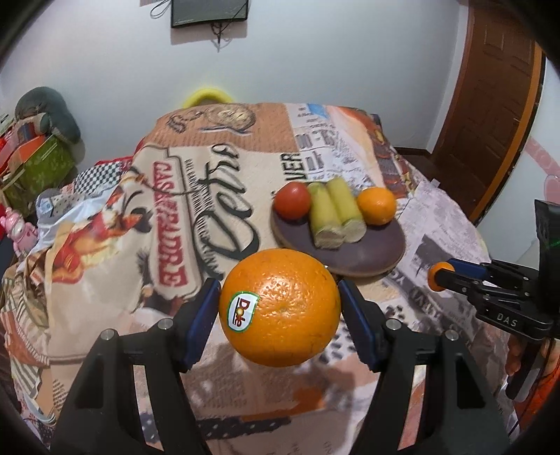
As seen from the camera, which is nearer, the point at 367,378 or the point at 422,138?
the point at 367,378

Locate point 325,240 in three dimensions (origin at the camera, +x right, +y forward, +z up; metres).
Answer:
(0.052, 0.244, -0.017)

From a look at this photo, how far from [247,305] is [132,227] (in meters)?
0.23

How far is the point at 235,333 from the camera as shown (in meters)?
0.09

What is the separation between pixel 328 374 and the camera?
16.0 cm

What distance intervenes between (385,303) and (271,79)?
4.141 feet

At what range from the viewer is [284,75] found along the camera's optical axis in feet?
3.42

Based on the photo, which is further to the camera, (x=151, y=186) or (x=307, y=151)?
(x=307, y=151)

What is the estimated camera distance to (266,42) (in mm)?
861

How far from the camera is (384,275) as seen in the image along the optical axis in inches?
9.44

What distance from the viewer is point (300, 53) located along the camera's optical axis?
949 mm

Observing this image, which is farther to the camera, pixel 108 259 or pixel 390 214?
pixel 390 214

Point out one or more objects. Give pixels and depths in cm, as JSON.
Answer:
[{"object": "large orange", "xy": [280, 308], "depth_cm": 9.0}, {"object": "printed tablecloth", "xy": [140, 217], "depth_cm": 25.0}]

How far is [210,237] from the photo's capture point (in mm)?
255

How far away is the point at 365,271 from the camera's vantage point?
217 millimetres

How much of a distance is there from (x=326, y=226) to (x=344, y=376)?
160 mm

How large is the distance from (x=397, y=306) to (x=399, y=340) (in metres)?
0.18

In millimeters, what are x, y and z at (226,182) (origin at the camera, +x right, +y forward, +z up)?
(-84, 327, 67)
